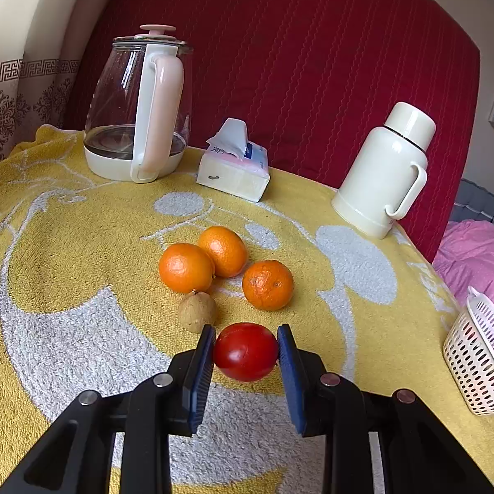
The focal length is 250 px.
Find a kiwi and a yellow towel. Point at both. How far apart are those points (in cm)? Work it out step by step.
Kiwi: at (197, 310), depth ≈ 15.8 cm
Yellow towel: at (43, 299), depth ≈ 13.7 cm
Offset across the image ≈ 11.3 cm
Depth offset = 15.8 - 13.7 = 2.1 cm
Total distance = √(offset across the image² + depth offset²) = √(11.3² + 2.1²) = 11.5 cm
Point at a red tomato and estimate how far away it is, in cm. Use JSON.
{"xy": [245, 349], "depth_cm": 10.5}
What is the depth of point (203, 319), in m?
0.159
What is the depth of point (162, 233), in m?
0.227
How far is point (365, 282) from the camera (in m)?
0.289
